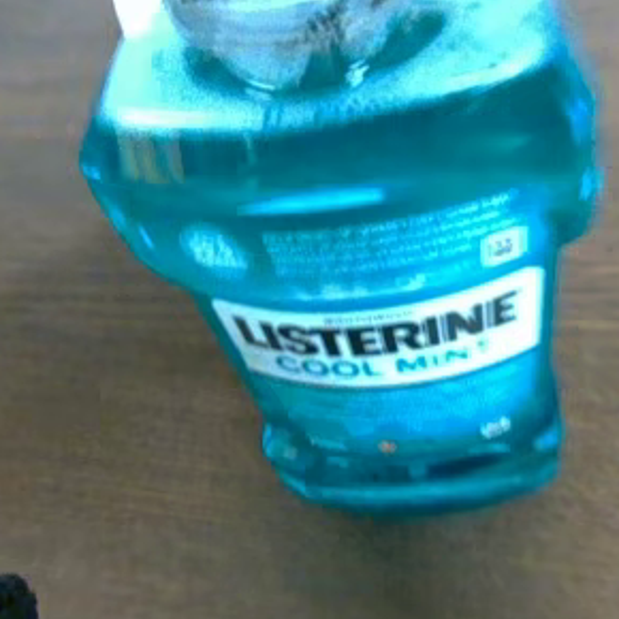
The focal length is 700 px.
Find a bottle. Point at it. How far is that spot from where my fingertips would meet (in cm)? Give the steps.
Where the fingertips would meet: at (365, 615), depth ≈ 9.5 cm
Bottle: at (342, 171), depth ≈ 8.9 cm
Forward = object depth - fingertip depth = 8.9 - 9.5 = -0.6 cm
Right of the fingertips ≈ -0.3 cm
Down from the fingertips ≈ -5.9 cm
Distance = √(forward² + right² + down²) = √((-0.6)² + (-0.3)² + (-5.9)²) = 5.9 cm
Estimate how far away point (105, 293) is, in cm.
25.9
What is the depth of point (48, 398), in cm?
23.7
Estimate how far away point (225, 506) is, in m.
0.20
